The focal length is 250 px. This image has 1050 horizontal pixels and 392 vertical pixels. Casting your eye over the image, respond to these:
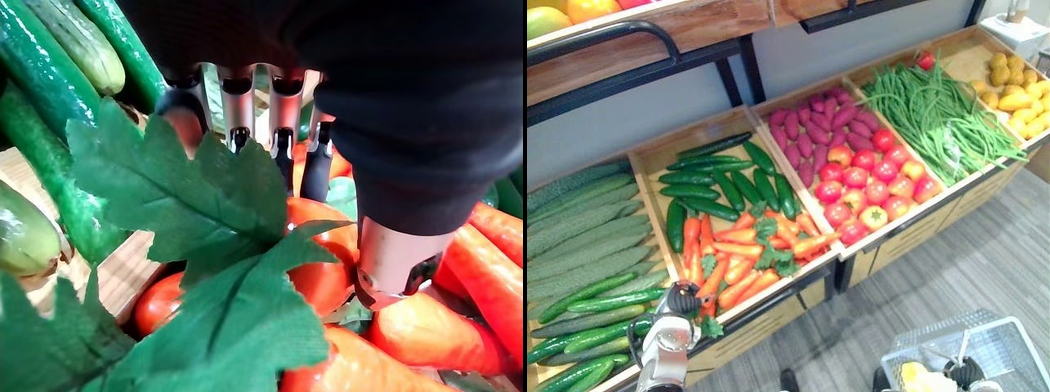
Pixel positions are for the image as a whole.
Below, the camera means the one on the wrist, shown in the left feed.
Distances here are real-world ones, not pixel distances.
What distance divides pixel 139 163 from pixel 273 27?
0.062 metres

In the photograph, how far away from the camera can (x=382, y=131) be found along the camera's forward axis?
55 mm

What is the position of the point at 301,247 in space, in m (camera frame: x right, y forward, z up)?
(0.011, 0.083, -0.015)

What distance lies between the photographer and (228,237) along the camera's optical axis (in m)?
0.095

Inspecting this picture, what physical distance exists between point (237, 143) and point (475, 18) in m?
0.106

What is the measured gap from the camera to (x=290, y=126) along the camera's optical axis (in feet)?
0.447

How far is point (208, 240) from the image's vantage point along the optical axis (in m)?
0.095

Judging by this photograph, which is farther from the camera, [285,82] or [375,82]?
[285,82]

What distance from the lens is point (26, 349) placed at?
37mm

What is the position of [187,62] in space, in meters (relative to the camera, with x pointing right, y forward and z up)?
(-0.026, 0.080, 0.045)

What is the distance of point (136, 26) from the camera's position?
0.072 meters

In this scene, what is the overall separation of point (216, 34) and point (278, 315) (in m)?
0.069

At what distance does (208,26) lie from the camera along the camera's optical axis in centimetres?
6.2

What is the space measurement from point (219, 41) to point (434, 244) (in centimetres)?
7.9

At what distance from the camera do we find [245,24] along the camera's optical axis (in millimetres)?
60

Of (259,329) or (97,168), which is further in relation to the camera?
(97,168)
